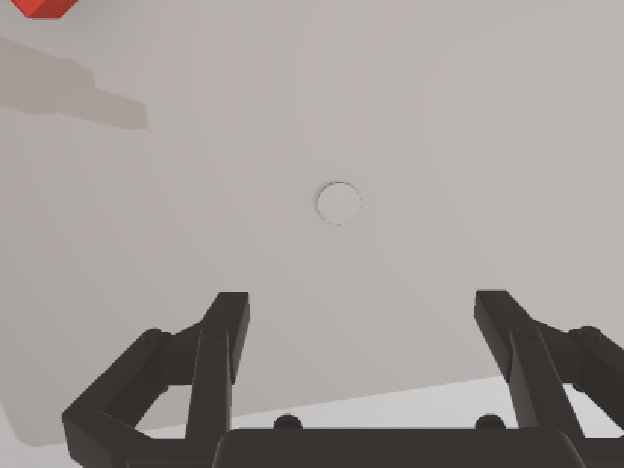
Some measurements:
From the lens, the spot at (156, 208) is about 25.2cm away.
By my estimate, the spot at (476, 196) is 24.9cm from the camera.
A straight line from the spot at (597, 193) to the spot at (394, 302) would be 11.0cm long.
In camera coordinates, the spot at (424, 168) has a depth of 24.4cm.
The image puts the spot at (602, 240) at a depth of 25.8cm.
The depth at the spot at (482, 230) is 25.6cm.
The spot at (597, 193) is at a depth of 24.8cm.
